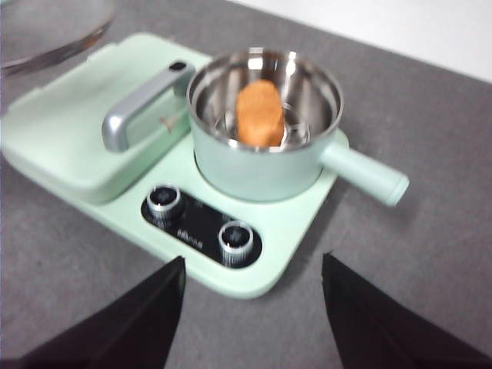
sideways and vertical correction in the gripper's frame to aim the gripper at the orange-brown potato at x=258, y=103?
right: 0.6 cm, then up: 2.2 cm
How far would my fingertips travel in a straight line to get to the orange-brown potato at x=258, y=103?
24.5 cm
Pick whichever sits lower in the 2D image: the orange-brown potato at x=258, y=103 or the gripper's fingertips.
the gripper's fingertips
